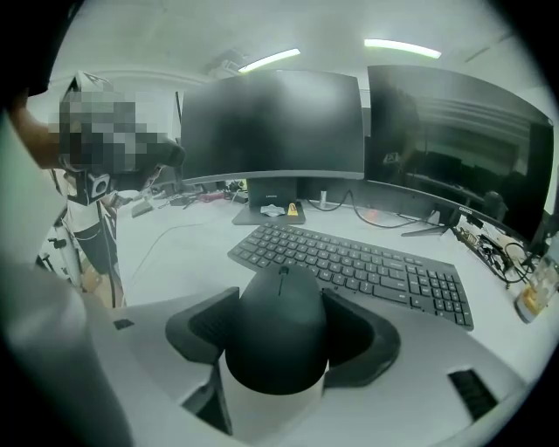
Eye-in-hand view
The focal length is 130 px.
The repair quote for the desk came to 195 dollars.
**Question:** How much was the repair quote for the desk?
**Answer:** 195 dollars

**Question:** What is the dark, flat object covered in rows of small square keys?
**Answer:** Keyboard

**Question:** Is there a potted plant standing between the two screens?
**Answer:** No, there is no potted plant between the screens.

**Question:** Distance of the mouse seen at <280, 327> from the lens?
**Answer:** That's 7.2 cm.

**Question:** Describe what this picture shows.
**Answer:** A gripper holds a dark computer mouse over a white desk with a keyboard, two large monitors and some loose cables.

